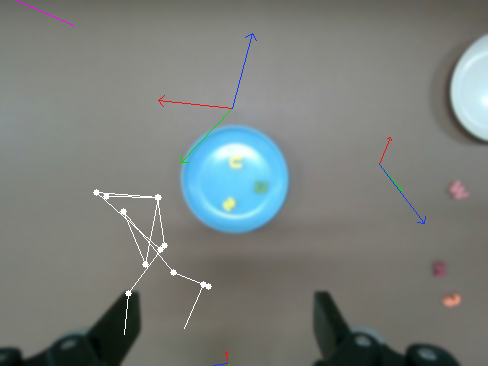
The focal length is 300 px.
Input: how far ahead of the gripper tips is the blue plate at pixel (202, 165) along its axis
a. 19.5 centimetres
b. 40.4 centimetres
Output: b.
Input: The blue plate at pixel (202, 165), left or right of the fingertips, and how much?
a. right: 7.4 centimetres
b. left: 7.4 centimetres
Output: b.
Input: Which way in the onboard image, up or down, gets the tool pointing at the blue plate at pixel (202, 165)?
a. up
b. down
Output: a.
